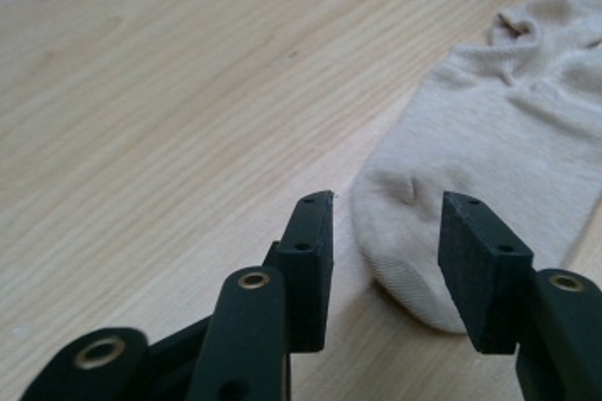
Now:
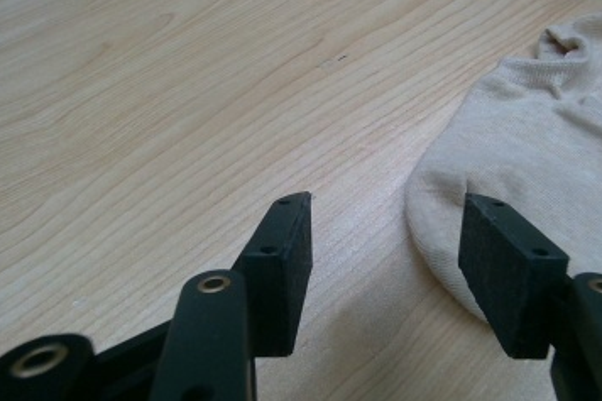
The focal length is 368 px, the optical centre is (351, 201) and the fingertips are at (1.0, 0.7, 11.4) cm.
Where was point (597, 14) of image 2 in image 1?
out of view
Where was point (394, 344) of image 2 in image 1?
[343, 351]
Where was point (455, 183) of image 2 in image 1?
[401, 182]
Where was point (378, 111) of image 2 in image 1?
[328, 109]
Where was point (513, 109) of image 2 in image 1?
[465, 99]
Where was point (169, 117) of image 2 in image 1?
[116, 127]
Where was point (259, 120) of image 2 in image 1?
[207, 126]
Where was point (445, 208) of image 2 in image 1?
[393, 208]
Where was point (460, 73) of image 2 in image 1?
[413, 64]
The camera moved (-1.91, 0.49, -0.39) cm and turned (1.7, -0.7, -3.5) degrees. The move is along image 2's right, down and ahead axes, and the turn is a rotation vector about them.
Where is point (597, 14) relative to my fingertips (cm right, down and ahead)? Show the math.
Match in image 1: out of view, so can't triangulate
Estimated depth ≈ 19.1 cm
Right of the camera ≈ 12.9 cm
Down from the camera ≈ -9.8 cm
Offset = (right, down, depth) - fingertips = (12.9, -9.8, 19.1) - (1.0, 0.7, 11.4) = (11.9, -10.5, 7.7) cm
Between the fingers? no
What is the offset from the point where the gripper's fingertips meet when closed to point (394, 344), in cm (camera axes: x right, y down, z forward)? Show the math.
Match in image 1: (343, 351)
Lens distortion: small
Corrected for the turn = (343, 351) rotated by (-1.7, 0.7, 3.5) degrees = (338, 363)
Disparity in x = 338 - 394 = -56 px
Pixels from centre = 338 - 351 = -13 px
Depth = (focal length × move right - pixels from centre × move ahead) / disparity = (368 × (-1.91) - (-13) × (-0.39)) / (-56) = (-702.88 - 5.07) / (-56) = -707.95 / (-56) = 12.6 cm
Right of the camera = (x - centre x) × depth / focal length = (394 - 351) × 12.6 / 368 = 1.5 cm
Down from the camera = (y - centre y) × depth / focal length = (344 - 201) × 12.6 / 368 = 4.9 cm
Offset = (right, down, depth) - fingertips = (1.5, 4.9, 12.6) - (1.0, 0.7, 11.4) = (0.5, 4.2, 1.2) cm
Between the fingers? no
